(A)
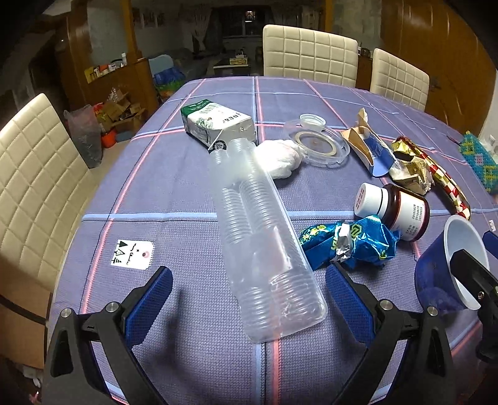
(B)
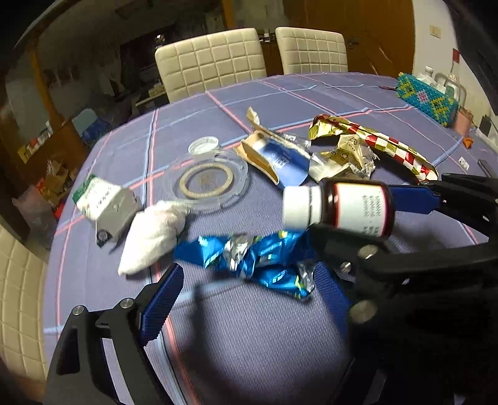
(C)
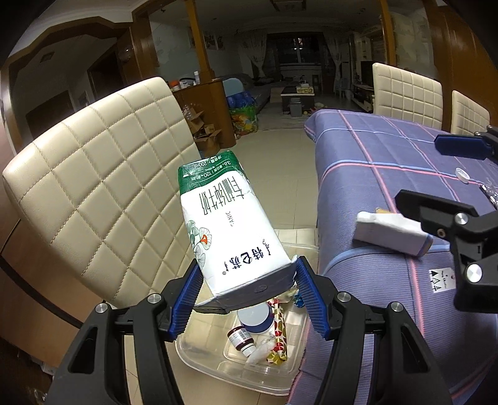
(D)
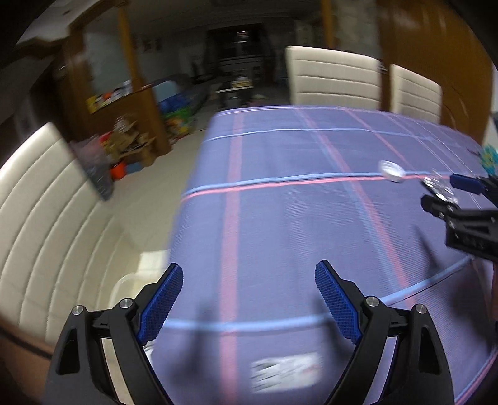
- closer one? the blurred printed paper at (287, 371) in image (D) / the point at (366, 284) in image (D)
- the blurred printed paper at (287, 371) in image (D)
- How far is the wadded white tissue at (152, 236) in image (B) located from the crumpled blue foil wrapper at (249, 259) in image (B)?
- 7.8 cm
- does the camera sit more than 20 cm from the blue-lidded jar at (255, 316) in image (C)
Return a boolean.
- true
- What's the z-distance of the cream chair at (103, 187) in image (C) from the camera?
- 22.3 cm
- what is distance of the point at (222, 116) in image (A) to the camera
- 19.9 cm
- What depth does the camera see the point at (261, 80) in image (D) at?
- 479.1 cm
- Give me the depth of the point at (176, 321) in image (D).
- 13.4 cm
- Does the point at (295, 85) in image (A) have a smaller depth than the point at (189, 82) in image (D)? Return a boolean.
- true
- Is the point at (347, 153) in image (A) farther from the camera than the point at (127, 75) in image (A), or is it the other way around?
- the point at (127, 75) in image (A)
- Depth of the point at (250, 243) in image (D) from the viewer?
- 18.3 cm
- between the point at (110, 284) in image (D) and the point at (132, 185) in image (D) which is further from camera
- the point at (132, 185) in image (D)
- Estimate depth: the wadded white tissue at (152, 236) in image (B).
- 13.3 cm
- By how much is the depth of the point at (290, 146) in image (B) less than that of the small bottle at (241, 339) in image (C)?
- 17.0 cm
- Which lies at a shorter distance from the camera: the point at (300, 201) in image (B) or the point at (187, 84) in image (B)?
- the point at (300, 201) in image (B)
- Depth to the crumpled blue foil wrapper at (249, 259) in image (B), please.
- 11.0 cm
